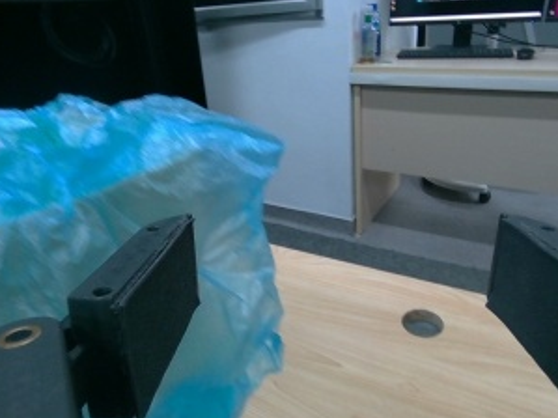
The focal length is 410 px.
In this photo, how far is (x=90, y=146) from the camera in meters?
0.217

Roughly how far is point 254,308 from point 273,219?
1834 mm

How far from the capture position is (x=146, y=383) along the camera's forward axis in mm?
73

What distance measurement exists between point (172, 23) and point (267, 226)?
94.7cm

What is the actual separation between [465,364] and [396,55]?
4.786 ft

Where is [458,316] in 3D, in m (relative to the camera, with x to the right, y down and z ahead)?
(0.221, 0.132, 0.482)

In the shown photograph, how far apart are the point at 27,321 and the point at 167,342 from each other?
0.025 m

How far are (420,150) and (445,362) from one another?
1.210 meters

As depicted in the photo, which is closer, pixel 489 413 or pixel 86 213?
pixel 86 213

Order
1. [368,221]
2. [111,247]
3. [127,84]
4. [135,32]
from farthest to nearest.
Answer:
1. [368,221]
2. [127,84]
3. [135,32]
4. [111,247]

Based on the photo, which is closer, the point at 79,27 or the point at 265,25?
the point at 79,27

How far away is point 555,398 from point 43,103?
5.210ft

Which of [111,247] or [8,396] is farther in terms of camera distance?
[111,247]

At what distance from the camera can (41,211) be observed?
0.444 feet

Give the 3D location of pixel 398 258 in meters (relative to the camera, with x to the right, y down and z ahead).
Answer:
(0.487, 0.201, 1.612)

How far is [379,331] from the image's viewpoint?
1.557 feet

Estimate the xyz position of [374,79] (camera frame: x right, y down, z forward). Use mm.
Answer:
(352, -476, 1467)

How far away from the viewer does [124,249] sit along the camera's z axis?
0.083 meters

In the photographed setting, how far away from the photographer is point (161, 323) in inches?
3.11

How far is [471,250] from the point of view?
5.247 feet

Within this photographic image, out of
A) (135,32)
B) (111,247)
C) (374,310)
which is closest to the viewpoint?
(111,247)

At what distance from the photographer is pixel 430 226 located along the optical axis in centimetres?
179.7

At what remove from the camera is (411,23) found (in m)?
1.691
